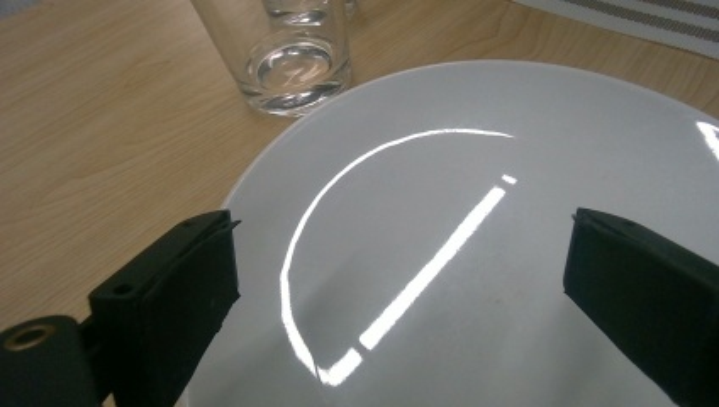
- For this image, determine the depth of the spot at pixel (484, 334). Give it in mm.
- 117mm
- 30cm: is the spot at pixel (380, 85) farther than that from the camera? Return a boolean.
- false
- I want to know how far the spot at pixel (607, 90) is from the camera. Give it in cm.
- 14.9cm
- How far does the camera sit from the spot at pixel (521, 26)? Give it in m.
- 0.219m
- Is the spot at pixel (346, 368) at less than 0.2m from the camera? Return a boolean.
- true
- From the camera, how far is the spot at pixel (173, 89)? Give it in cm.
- 22.4cm
